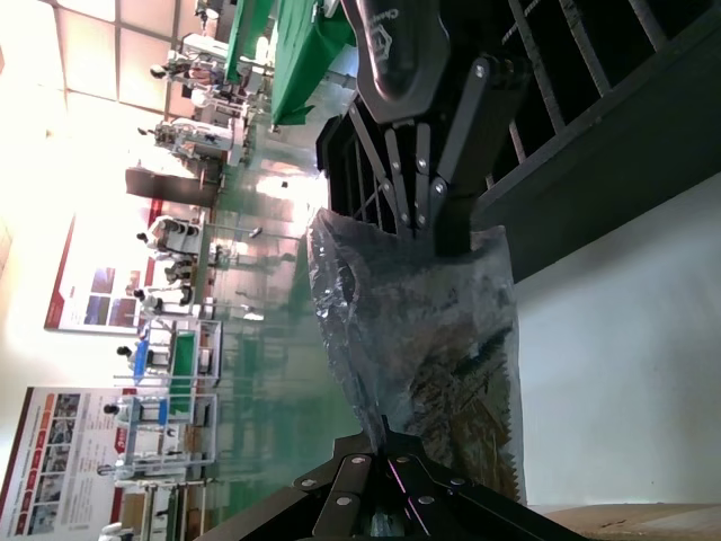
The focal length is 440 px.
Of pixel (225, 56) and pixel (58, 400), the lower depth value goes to pixel (225, 56).
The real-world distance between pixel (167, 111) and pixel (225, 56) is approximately 2.5 meters.
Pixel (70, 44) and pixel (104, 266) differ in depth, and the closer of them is pixel (70, 44).
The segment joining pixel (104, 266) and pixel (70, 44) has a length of 3.3 meters.
